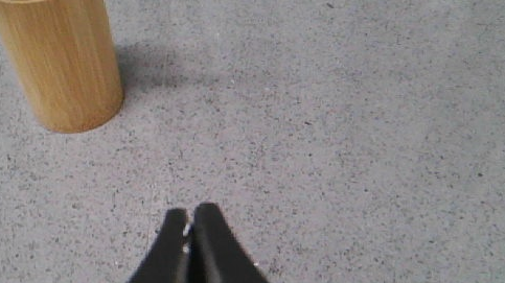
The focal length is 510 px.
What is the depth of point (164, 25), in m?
0.53
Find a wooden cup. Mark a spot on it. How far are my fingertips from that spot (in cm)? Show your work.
Where the fingertips would meet: at (204, 245), depth ≈ 11.7 cm
Wooden cup: at (53, 30), depth ≈ 35.2 cm
Forward = object depth − fingertip depth = 35.2 − 11.7 = 23.5 cm
Right of the fingertips ≈ -9.7 cm
Down from the fingertips ≈ -8.3 cm
Total distance = √(forward² + right² + down²) = √(23.5² + (-9.7)² + (-8.3)²) = 26.7 cm
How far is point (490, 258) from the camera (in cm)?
32.3
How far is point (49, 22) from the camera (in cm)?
34.6
